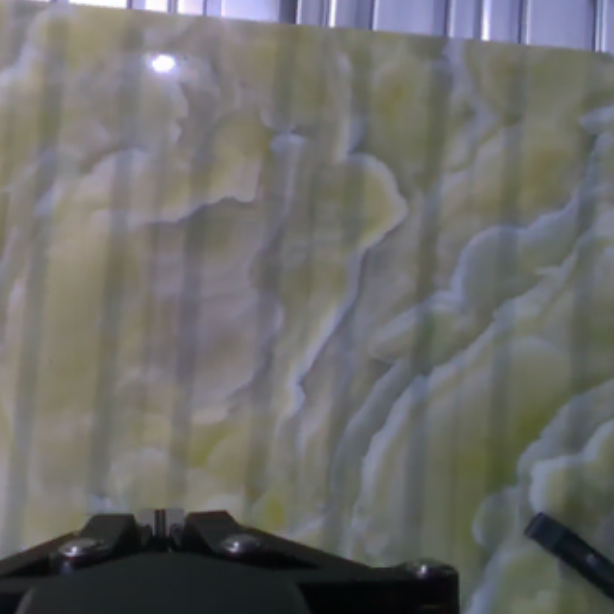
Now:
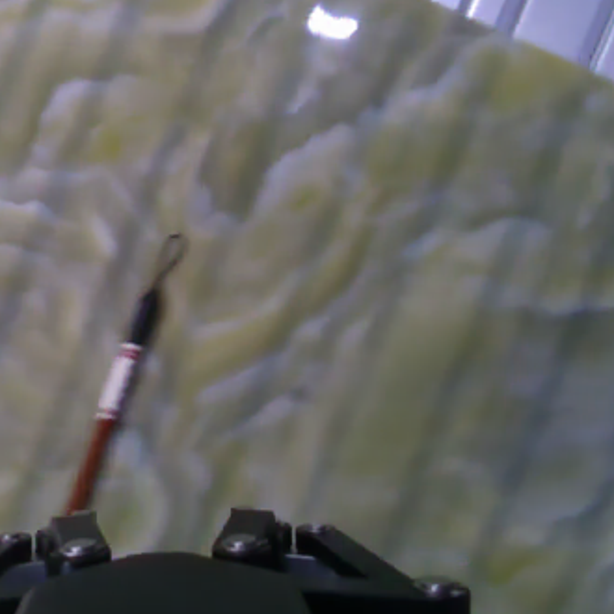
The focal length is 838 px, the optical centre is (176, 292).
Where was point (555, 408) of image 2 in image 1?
[202, 298]
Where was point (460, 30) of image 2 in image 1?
[22, 12]
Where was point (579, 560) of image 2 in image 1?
[265, 420]
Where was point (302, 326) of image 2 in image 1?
out of view
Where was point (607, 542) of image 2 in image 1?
[283, 396]
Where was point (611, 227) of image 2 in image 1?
[198, 134]
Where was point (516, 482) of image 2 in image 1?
[191, 371]
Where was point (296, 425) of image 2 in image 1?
out of view
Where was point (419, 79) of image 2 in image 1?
[3, 61]
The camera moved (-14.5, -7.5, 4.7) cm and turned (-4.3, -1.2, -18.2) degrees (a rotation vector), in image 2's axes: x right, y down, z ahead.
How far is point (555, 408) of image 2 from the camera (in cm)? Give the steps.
Same point in image 1: (202, 298)
Lens distortion: small
Without the rotation = (202, 298) rotated by (4.3, 1.2, 18.2) degrees = (226, 247)
Shift in x = 226 - 555 = -329 px
Pixels from centre = 226 - 176 = 50 px
Depth = (focal length * move right - pixels from centre * move ahead) / shift = (838 * (-14.5) - 50 * 4.7) / (-329) = (-12151 - 235) / (-329) = -12386 / (-329) = 37.6 cm
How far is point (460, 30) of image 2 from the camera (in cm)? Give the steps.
Same point in image 1: (22, 12)
Lens distortion: small
Without the rotation = (22, 12) rotated by (4.3, 1.2, 18.2) degrees = (143, -91)
Shift in x = 143 - 460 = -317 px
Pixels from centre = 143 - 176 = -33 px
Depth = (focal length * move right - pixels from centre * move ahead) / shift = (838 * (-14.5) - (-33) * 4.7) / (-317) = (-12151 - (-155.1)) / (-317) = -11995.9 / (-317) = 37.8 cm
